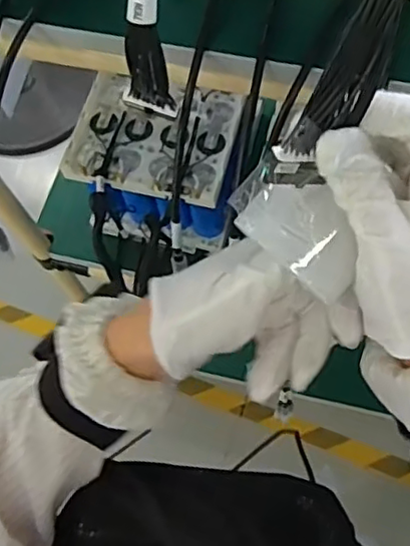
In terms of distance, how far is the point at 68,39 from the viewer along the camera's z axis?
37.8 centimetres

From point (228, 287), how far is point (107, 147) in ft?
1.375

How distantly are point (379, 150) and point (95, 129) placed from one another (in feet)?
1.515

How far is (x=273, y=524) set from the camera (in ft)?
1.054

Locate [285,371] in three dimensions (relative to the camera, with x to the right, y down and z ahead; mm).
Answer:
(40, 48, 313)

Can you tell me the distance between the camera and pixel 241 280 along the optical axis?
28.3 cm

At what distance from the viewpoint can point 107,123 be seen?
0.672 meters

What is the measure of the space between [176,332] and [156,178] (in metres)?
0.377

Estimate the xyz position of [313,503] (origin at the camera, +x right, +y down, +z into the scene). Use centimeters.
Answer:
(6.1, 12.9, 35.9)

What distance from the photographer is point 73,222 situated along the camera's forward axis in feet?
2.606

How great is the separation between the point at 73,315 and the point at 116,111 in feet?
1.305

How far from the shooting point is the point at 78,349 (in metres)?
0.316

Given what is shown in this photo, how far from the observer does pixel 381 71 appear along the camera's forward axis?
0.673ft

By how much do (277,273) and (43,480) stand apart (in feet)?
0.580

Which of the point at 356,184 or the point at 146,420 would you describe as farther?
the point at 146,420

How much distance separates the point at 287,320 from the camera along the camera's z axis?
329mm

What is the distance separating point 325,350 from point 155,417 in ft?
0.321

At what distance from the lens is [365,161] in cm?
22.4

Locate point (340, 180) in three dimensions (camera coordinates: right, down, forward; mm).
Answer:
(52, -36, 234)
